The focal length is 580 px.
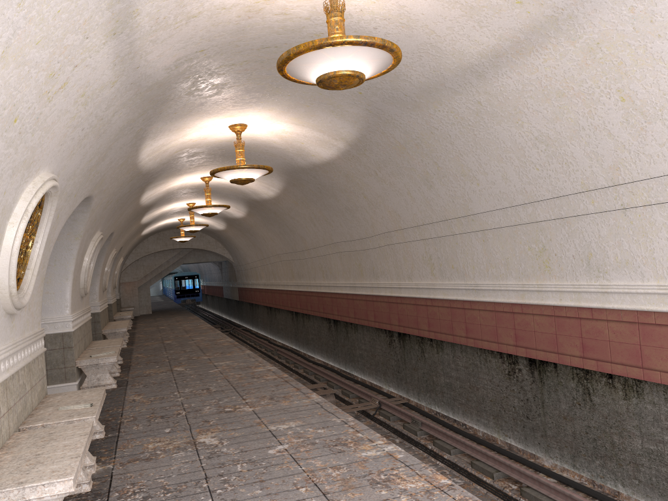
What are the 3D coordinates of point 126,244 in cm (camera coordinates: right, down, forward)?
(-727, -22, 2031)

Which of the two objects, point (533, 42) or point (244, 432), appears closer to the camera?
point (533, 42)

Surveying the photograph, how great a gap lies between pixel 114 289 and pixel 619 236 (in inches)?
803

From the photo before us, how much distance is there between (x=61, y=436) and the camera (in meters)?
4.50

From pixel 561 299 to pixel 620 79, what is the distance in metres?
2.66

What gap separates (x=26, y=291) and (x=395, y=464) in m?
3.52

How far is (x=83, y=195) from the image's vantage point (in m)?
7.18

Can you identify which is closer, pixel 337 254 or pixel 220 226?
pixel 337 254

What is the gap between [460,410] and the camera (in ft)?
30.0

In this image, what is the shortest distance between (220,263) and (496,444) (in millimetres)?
28166

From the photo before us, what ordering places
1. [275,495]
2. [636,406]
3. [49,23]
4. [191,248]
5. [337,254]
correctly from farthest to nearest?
[191,248] → [337,254] → [636,406] → [275,495] → [49,23]

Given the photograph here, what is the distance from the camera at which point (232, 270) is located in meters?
30.5

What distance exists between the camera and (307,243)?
1557 centimetres

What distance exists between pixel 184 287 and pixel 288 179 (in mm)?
34730

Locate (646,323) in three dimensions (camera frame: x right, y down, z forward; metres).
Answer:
(2.96, 0.70, 5.49)

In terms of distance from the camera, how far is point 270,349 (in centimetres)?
1915

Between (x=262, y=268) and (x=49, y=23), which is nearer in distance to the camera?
(x=49, y=23)

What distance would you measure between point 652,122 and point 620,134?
1.13 ft

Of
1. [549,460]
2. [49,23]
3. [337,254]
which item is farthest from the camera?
[337,254]

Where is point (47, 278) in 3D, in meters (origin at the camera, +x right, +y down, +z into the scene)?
(-4.38, 0.42, 8.86)

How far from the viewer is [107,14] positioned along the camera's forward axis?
12.1 feet

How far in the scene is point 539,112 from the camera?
18.8ft

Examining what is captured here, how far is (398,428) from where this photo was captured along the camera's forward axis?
9243 millimetres
